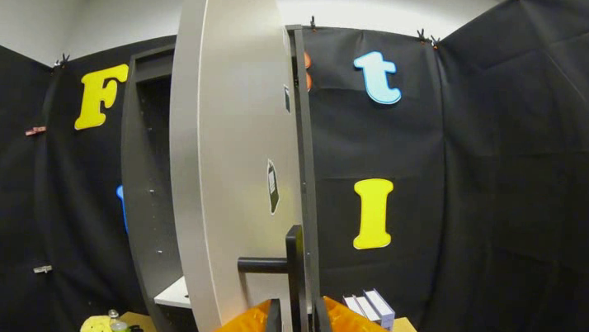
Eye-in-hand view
<question>how far the surface at <459, 77> from the surface at <511, 145>
Measure in metres.</question>
<answer>0.157</answer>
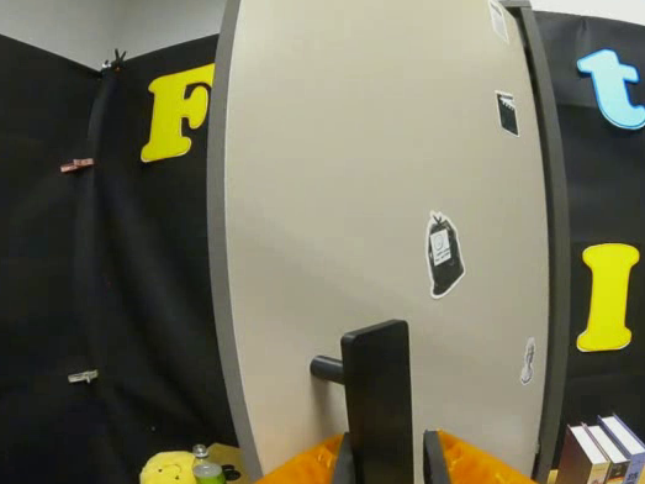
<question>how far the surface at <88, 353> from the surface at <173, 287>
Measure in metres.</question>
<answer>0.226</answer>
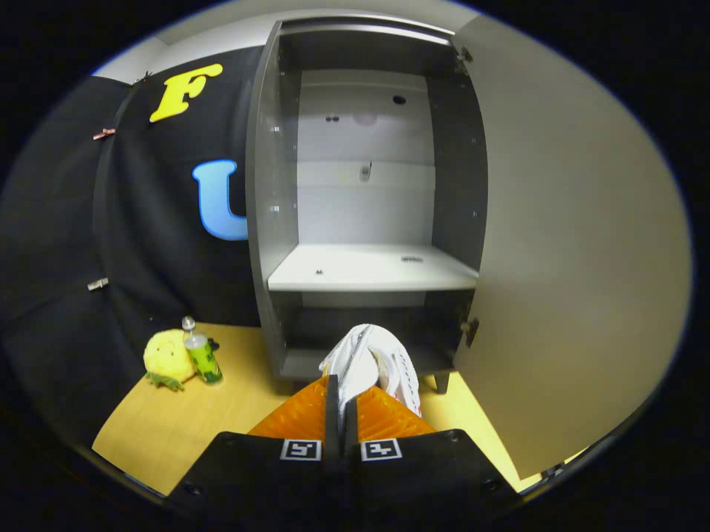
<question>how far the surface at <426, 171> from the surface at <209, 310>
Measure in metres.</question>
<answer>0.833</answer>
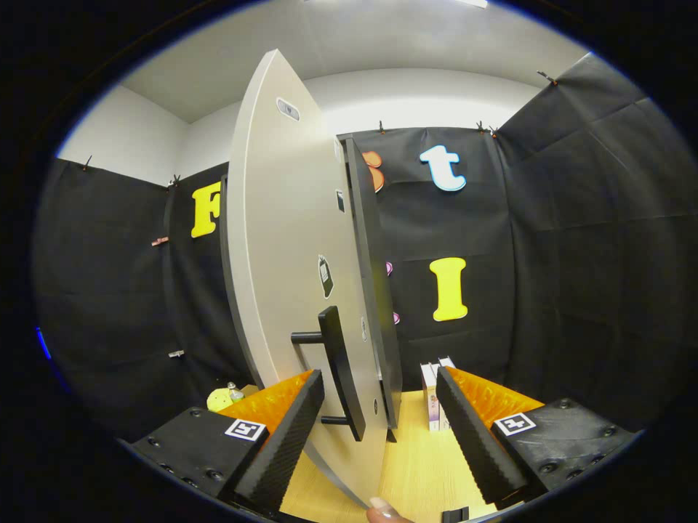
<question>how far the surface at <343, 128> from the small box at <433, 406>
Measure in metres.</question>
<answer>1.432</answer>
